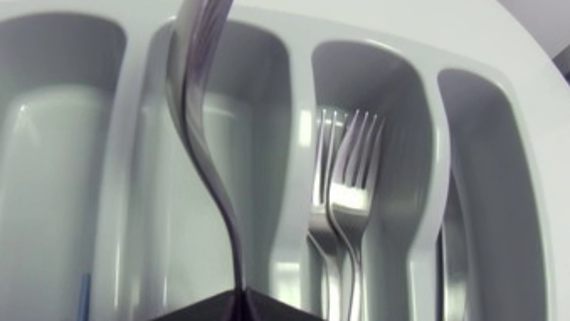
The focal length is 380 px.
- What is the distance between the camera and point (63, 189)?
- approximately 156 millimeters
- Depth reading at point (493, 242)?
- approximately 184 millimeters
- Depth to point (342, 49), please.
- approximately 166 millimeters
